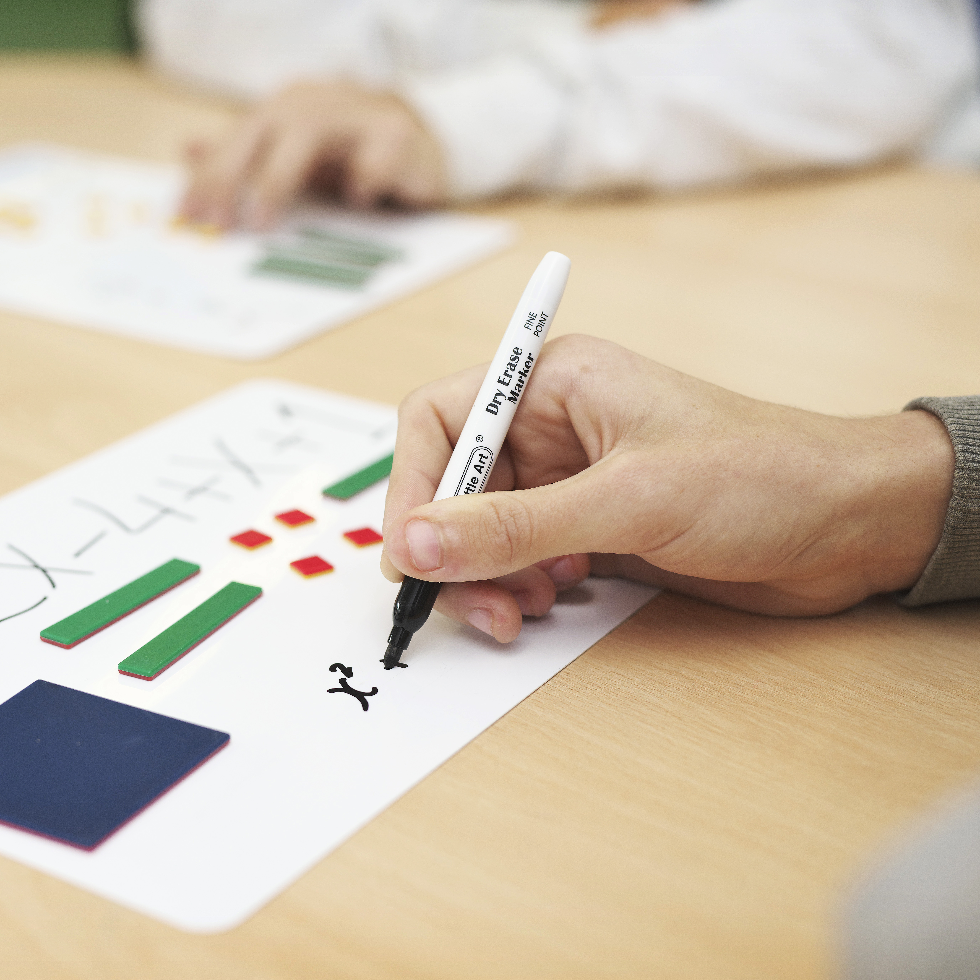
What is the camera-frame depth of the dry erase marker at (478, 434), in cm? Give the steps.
Edges: (559, 253), (386, 669)
True span across the view ≈ 12.9 cm
Span in pixels = √((559 − 386)² + (669 − 253)²) = 451 px
Focal length ≈ 2040 px
Distance = focal length × true span / span in pixels = 2040 × 12.9 / 451 = 58.4 cm
